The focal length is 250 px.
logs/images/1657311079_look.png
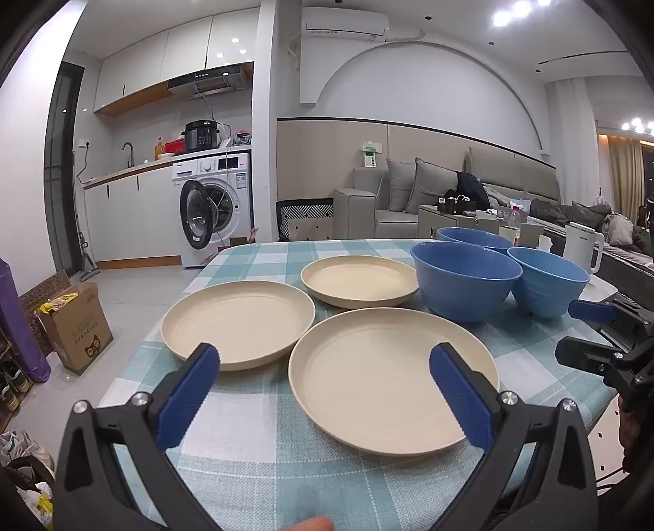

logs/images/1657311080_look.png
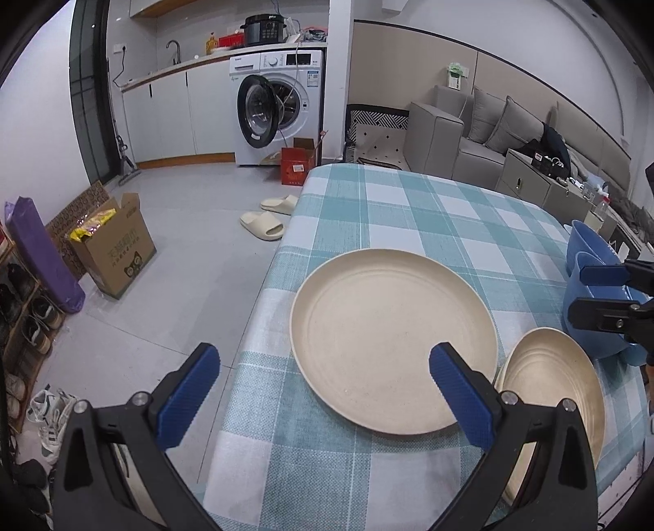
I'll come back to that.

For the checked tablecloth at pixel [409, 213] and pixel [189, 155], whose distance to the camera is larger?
Pixel [189, 155] lies farther out.
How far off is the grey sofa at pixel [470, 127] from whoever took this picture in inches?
Close to 59.2 in.
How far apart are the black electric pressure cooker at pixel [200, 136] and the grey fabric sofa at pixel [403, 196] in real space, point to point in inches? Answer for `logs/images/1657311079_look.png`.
That's roughly 67.1 in.
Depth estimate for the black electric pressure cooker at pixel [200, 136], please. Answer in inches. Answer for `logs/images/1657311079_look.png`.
Roughly 60.5 in from the viewpoint.
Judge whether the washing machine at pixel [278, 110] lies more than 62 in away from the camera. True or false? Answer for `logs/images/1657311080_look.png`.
false
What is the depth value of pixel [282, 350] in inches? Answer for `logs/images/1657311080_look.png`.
Depth: 8.3 in.
